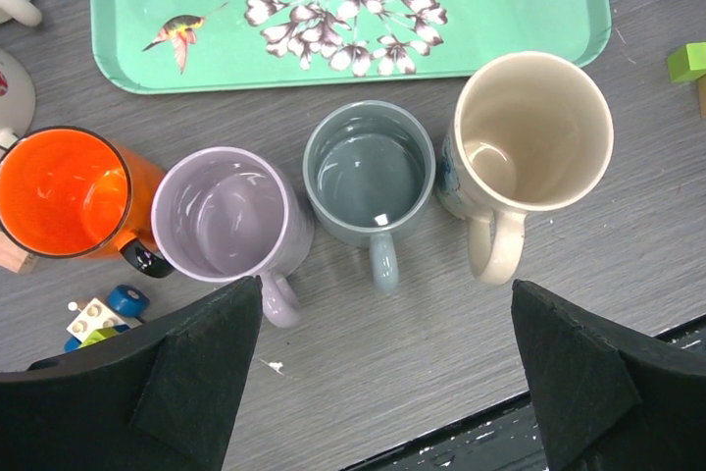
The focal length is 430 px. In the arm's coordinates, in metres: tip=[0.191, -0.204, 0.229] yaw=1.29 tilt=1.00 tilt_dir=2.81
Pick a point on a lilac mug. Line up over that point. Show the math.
Lilac mug: pixel (232, 226)
Going straight down, the gripper lands at: (369, 290)
Offset right in the picture ≈ -0.117 m
Offset up in the picture ≈ 0.054 m
Picture right, in the arm's axes = (cos(yaw), sin(yaw)) = (cos(1.29), sin(1.29)) = (0.277, 0.961)
Picture up, in the arm's axes = (-sin(yaw), cos(yaw)) = (-0.961, 0.277)
Move = offset right × picture right + offset up × picture up = -0.117 × (0.277, 0.961) + 0.054 × (-0.961, 0.277) = (-0.084, -0.097) m
New position = tip + move = (0.191, -0.204) + (-0.084, -0.097) = (0.107, -0.301) m
Length of the move = √((-0.084)² + (-0.097)²) = 0.128 m
Already lined up (within 0.02 m)? 0.128 ≥ 0.02, so no
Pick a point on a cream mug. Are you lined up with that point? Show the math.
Cream mug: pixel (4, 82)
Going straight down, the gripper lands at: (369, 290)
Offset right in the picture ≈ -0.288 m
Offset up in the picture ≈ 0.161 m
Picture right, in the arm's axes = (cos(yaw), sin(yaw)) = (cos(1.29), sin(1.29)) = (0.277, 0.961)
Picture up, in the arm's axes = (-sin(yaw), cos(yaw)) = (-0.961, 0.277)
Move = offset right × picture right + offset up × picture up = -0.288 × (0.277, 0.961) + 0.161 × (-0.961, 0.277) = (-0.234, -0.232) m
New position = tip + move = (0.191, -0.204) + (-0.234, -0.232) = (-0.043, -0.436) m
Length of the move = √((-0.234)² + (-0.232)²) = 0.330 m
Lined up (within 0.02 m)? 0.330 ≥ 0.02, so no
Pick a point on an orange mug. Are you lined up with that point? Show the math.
Orange mug: pixel (74, 185)
Going straight down, the gripper lands at: (369, 290)
Offset right in the picture ≈ -0.234 m
Offset up in the picture ≈ 0.081 m
Picture right, in the arm's axes = (cos(yaw), sin(yaw)) = (cos(1.29), sin(1.29)) = (0.277, 0.961)
Picture up, in the arm's axes = (-sin(yaw), cos(yaw)) = (-0.961, 0.277)
Move = offset right × picture right + offset up × picture up = -0.234 × (0.277, 0.961) + 0.081 × (-0.961, 0.277) = (-0.143, -0.202) m
New position = tip + move = (0.191, -0.204) + (-0.143, -0.202) = (0.048, -0.406) m
Length of the move = √((-0.143)² + (-0.202)²) = 0.247 m
Lined up (within 0.02 m)? 0.247 ≥ 0.02, so no
